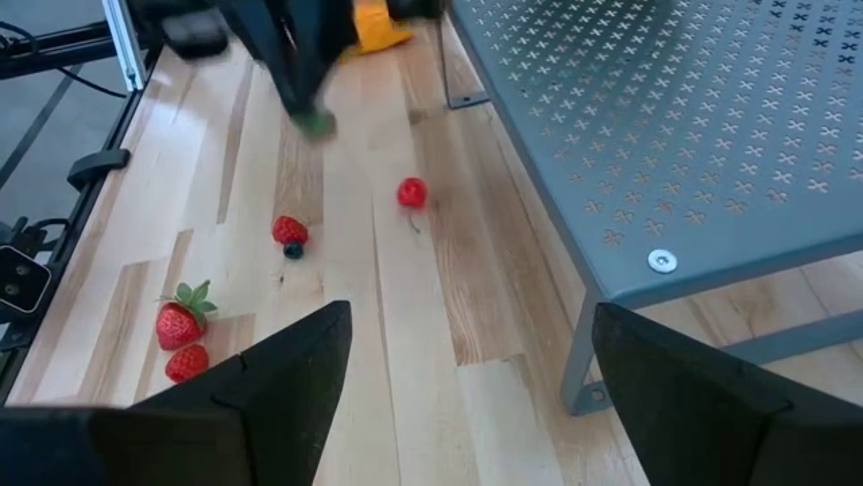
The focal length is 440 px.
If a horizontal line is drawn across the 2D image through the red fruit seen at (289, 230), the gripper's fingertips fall below it.
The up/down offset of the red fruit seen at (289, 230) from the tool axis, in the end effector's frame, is 56 millimeters down.
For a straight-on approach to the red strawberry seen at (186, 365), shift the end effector 172 millimeters to the left and 118 millimeters down.
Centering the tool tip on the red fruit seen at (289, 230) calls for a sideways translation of 125 millimeters to the left.
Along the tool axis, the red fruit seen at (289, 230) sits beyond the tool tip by 232 millimeters.
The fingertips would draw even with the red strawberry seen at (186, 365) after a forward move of 143 millimeters.
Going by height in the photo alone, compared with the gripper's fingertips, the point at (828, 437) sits lower.
